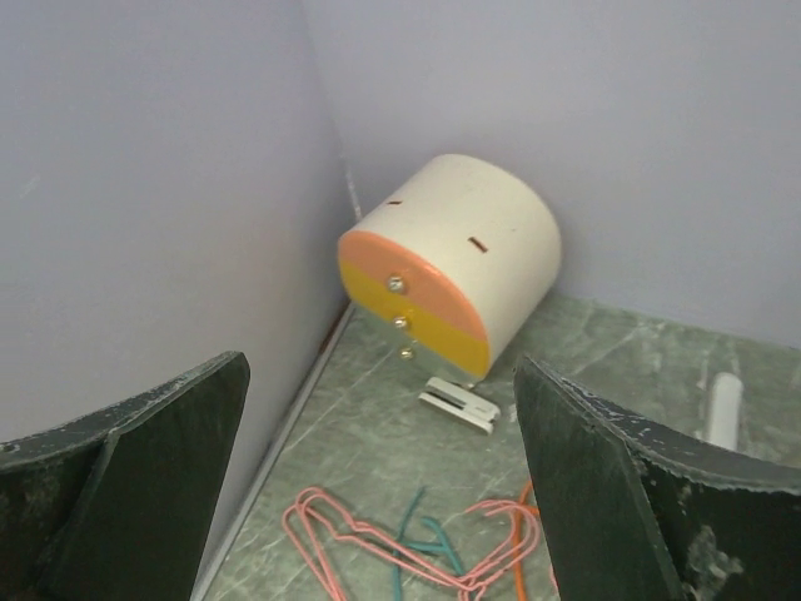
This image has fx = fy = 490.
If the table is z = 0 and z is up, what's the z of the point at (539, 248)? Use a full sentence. Measured up from the table, the point at (539, 248) is at 7.8 in.
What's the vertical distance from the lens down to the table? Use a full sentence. The camera is 25.1 in above the table.
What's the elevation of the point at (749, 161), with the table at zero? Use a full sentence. Measured up from the table, the point at (749, 161) is at 11.0 in.
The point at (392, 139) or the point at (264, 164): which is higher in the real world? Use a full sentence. The one that's higher is the point at (264, 164).
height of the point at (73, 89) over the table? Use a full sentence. Relative to the table, the height of the point at (73, 89) is 18.8 in.
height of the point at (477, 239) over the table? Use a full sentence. Relative to the table, the height of the point at (477, 239) is 9.6 in.
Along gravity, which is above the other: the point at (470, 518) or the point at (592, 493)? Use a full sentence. Of the point at (470, 518) and the point at (592, 493), the point at (592, 493) is higher.
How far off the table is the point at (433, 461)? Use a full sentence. Measured up from the table, the point at (433, 461) is at 0.0 in.
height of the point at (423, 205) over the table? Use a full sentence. Relative to the table, the height of the point at (423, 205) is 9.9 in.
